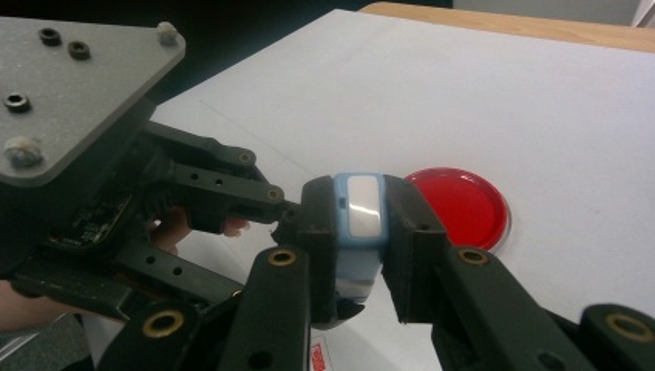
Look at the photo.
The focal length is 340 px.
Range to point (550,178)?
23.5 centimeters.

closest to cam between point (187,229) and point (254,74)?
Point (187,229).

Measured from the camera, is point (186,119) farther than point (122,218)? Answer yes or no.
Yes.

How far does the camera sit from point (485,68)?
35.0 centimeters.

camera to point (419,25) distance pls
45.6 centimeters.

